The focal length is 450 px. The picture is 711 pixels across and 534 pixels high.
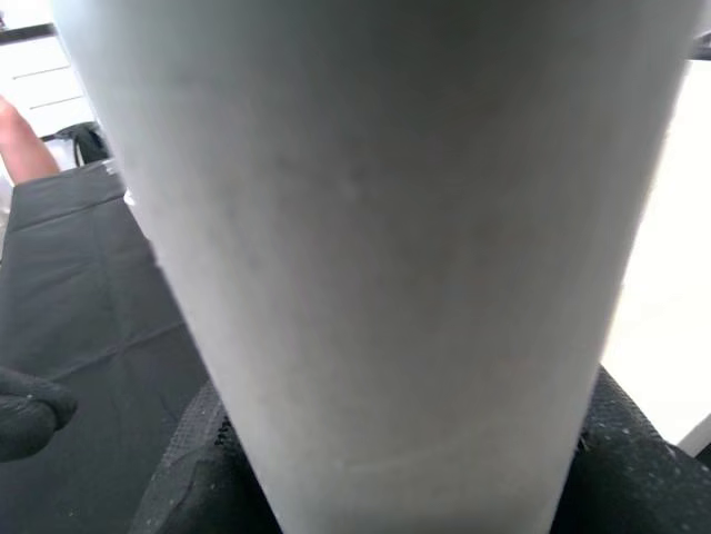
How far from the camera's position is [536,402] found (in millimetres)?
52

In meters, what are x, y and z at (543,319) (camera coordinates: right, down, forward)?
(0.020, 0.006, 0.046)

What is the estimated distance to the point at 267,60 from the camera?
3.4 centimetres

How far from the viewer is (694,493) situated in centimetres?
5.3

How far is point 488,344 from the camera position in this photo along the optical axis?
0.05 meters

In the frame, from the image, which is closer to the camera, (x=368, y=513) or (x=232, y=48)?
(x=232, y=48)

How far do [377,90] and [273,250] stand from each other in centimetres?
1.7

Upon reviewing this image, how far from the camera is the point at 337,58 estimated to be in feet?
0.11

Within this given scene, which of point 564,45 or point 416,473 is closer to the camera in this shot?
point 564,45

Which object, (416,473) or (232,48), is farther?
(416,473)

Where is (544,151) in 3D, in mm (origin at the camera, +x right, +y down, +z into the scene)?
(16, -9, 38)

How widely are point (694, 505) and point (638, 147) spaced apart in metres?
0.04

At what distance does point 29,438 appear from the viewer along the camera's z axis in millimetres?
136

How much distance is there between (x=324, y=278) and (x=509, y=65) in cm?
2.4

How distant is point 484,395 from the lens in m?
0.05

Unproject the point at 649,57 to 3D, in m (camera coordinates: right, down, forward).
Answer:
(0.024, -0.017, 0.036)

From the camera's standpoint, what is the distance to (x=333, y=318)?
0.149 feet

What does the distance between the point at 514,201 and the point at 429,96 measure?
0.01 m

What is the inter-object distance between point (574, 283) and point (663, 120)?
17 millimetres

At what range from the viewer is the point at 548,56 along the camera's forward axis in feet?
0.11
